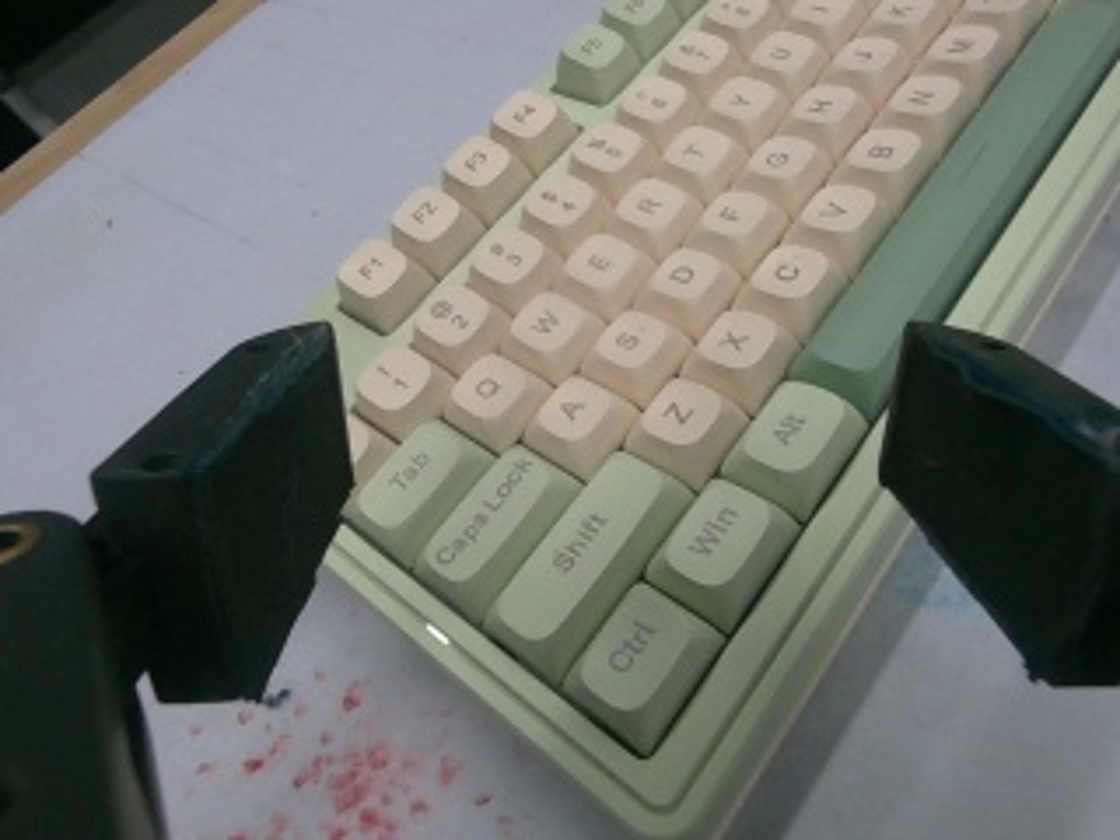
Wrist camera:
**Camera-frame coordinates of the Ctrl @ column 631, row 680 (x forward, y left, z up), in cm?**
11.8, -0.8, -4.0

